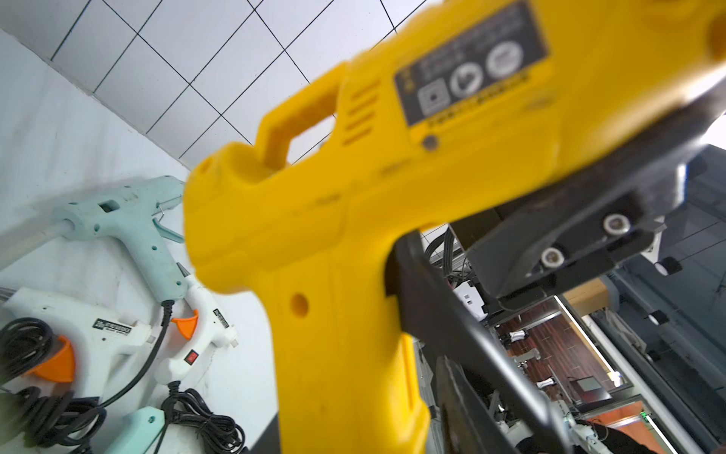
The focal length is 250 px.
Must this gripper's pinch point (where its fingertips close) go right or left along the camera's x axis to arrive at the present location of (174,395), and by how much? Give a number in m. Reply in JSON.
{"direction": "left", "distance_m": 0.209}

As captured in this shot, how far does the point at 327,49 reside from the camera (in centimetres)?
42.8

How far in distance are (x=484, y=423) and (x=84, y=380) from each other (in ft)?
1.082

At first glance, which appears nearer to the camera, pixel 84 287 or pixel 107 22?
pixel 84 287

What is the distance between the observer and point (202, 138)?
18.90 inches

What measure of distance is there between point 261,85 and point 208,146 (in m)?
0.157

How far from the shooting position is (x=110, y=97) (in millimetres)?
418

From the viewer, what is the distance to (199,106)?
449 millimetres

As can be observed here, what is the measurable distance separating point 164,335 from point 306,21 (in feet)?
1.498

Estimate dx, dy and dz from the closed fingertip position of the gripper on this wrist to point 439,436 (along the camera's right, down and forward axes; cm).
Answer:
(7.7, 18.4, 20.9)

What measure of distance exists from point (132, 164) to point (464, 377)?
504mm

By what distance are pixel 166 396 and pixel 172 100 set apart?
1.405 feet

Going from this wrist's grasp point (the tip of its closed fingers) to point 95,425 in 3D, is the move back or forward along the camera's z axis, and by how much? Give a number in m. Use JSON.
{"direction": "forward", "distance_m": 0.116}

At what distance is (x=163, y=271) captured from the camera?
308 millimetres

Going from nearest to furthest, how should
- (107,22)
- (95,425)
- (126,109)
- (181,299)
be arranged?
(95,425) < (181,299) < (107,22) < (126,109)

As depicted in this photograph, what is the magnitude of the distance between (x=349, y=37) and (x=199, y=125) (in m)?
0.308

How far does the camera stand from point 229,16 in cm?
38.8

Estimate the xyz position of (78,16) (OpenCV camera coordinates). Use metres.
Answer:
(-0.423, -0.282, 0.363)

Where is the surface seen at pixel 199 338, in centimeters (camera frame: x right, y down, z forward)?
(-21.2, 12.5, 30.7)

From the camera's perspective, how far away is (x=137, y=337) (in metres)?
0.269

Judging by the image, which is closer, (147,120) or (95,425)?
(95,425)

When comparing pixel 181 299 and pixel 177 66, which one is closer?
pixel 181 299

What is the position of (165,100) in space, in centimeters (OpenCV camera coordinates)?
(-36.0, -20.5, 43.6)

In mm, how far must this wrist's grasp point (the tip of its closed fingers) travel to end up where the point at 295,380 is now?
49

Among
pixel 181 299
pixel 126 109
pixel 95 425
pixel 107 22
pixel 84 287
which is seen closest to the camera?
pixel 95 425

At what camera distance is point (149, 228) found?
1.026 ft

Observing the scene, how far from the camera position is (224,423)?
284 mm
